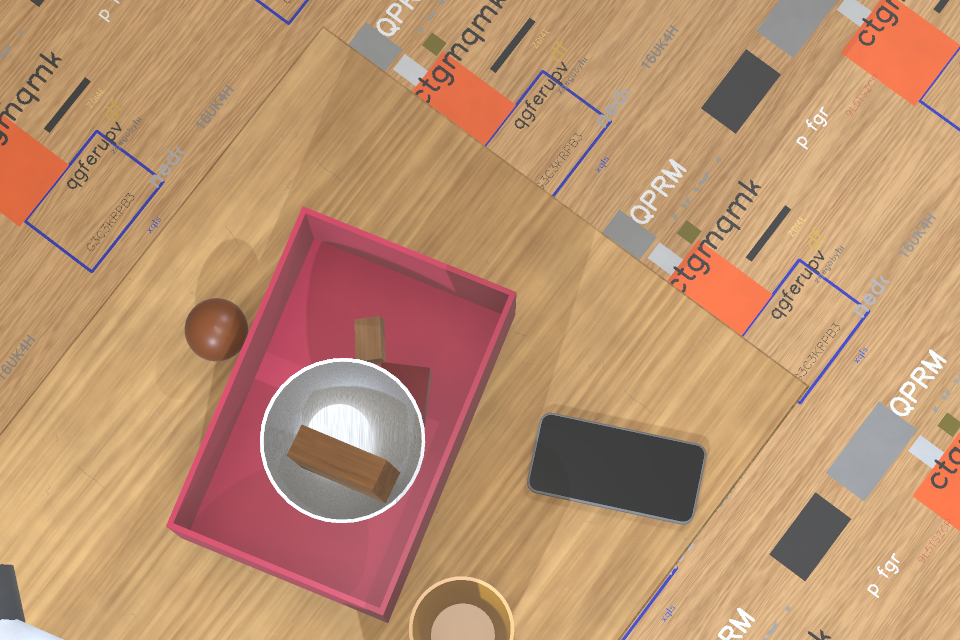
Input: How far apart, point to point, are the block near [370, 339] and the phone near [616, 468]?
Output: 0.25 m
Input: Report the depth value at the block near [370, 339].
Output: 2.47 m
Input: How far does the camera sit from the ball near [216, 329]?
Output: 2.48 m
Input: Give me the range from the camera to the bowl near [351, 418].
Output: 2.46 m
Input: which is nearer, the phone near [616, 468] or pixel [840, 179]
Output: The phone near [616, 468]
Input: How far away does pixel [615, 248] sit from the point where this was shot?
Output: 2.54 m
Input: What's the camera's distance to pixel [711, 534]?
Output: 3.32 m
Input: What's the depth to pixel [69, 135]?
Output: 3.40 m
